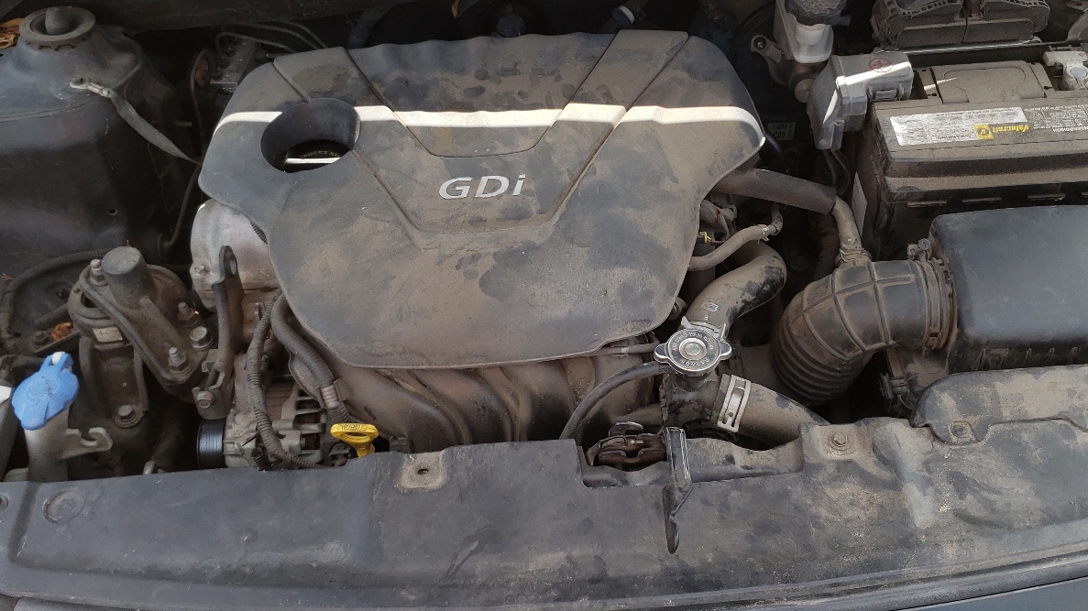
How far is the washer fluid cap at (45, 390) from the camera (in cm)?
97.0
